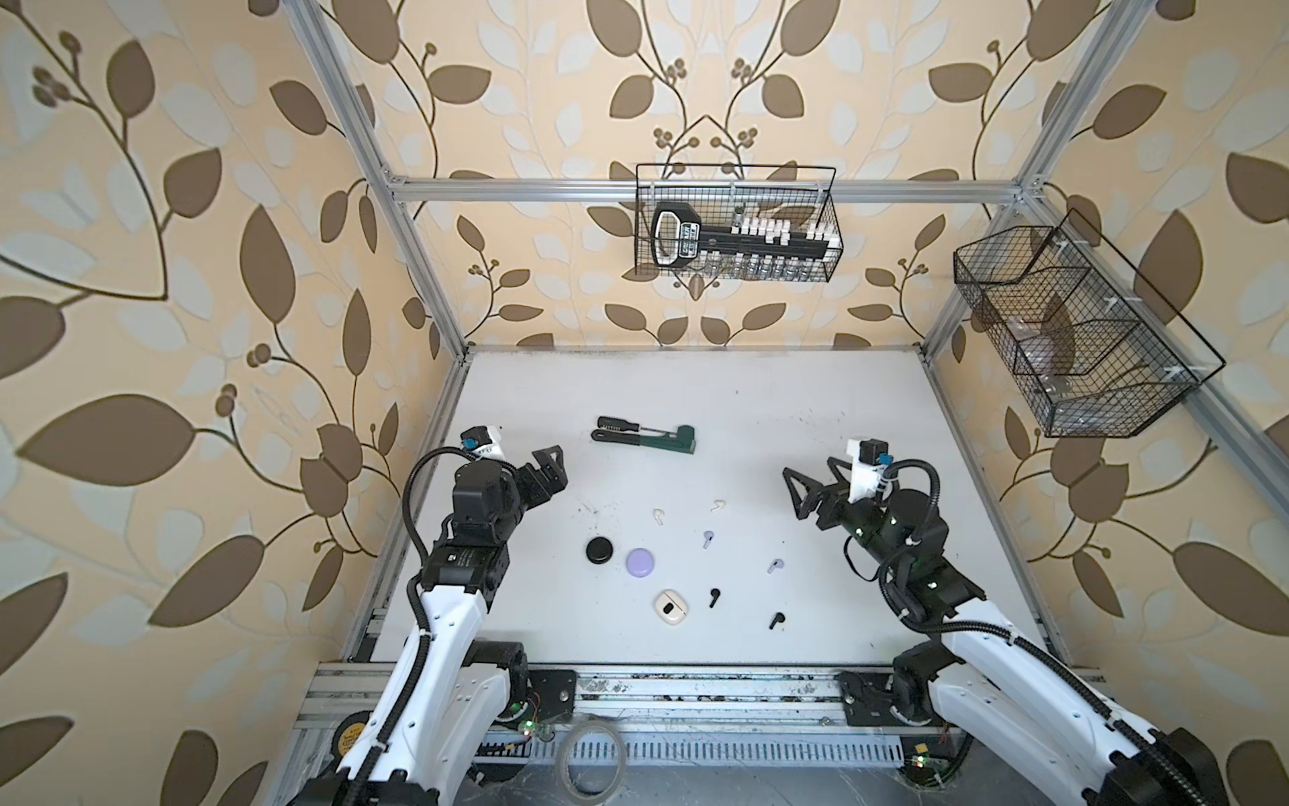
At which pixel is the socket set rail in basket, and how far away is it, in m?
(750, 244), 0.846 m
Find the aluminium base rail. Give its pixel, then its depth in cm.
(599, 696), 76.8 cm
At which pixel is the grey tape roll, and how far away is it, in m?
(565, 741), 0.686 m
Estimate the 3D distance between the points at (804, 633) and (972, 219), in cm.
86.0
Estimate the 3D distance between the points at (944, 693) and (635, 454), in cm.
64.2
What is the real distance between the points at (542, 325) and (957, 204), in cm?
92.8
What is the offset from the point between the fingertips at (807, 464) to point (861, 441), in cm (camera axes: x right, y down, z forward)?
4.4, -4.6, -10.6
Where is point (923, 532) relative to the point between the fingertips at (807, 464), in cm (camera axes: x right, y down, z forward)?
7.2, 5.1, -21.7
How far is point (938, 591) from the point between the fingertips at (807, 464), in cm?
25.6
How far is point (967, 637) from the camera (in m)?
0.546
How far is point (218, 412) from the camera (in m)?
0.607
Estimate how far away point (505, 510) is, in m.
0.634
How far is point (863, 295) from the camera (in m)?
1.130
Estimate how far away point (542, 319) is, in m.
1.194
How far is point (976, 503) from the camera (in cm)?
96.4
